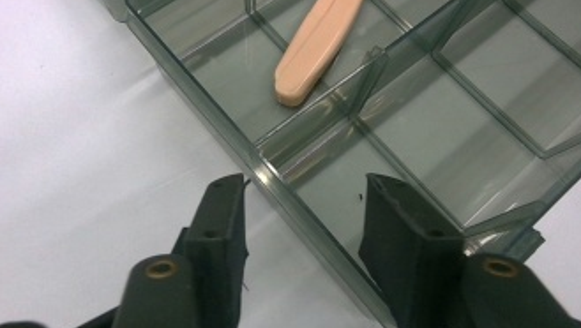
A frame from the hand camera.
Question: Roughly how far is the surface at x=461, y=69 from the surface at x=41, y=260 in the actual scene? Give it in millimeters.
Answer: 179

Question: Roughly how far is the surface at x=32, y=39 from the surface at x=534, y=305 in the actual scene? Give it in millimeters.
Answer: 189

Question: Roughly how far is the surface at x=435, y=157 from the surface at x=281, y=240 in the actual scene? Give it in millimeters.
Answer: 69

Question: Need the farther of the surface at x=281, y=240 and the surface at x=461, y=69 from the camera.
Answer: surface at x=461, y=69

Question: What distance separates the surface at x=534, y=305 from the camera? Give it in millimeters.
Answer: 58

